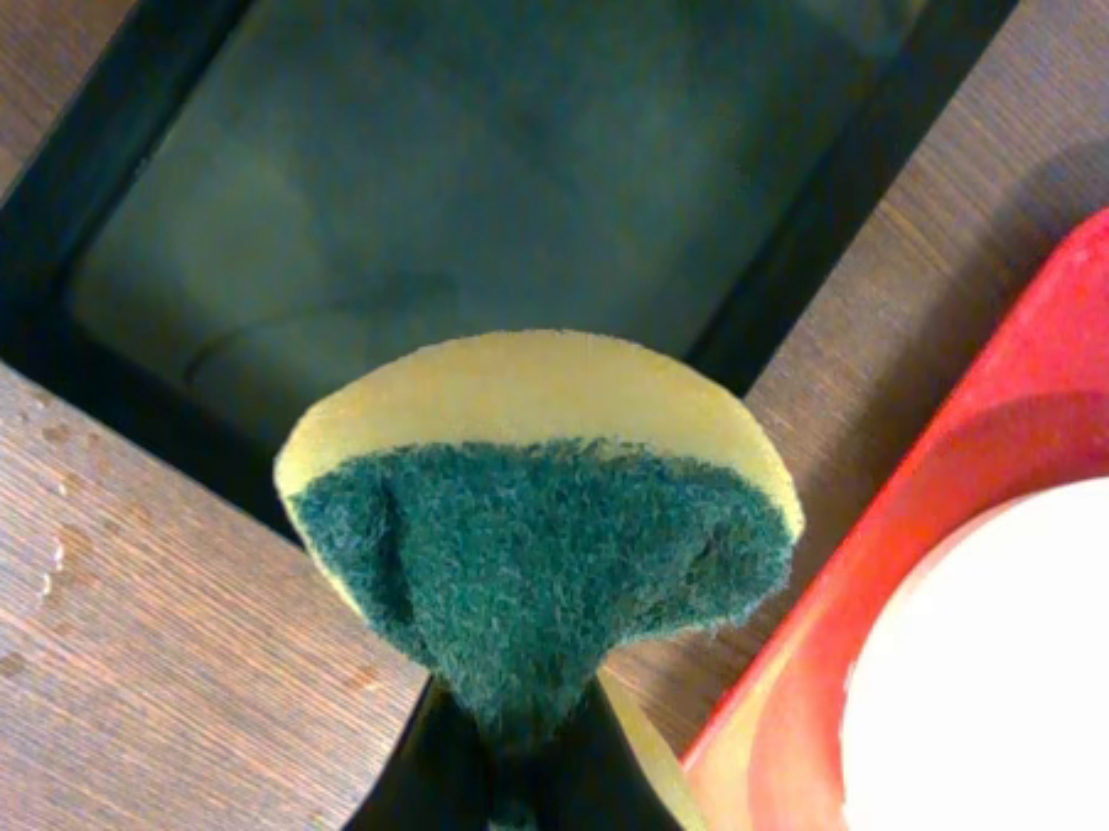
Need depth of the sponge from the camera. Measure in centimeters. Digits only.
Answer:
6.9
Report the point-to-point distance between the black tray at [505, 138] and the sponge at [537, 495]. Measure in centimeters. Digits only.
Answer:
20.1
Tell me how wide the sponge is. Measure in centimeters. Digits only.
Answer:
4.2
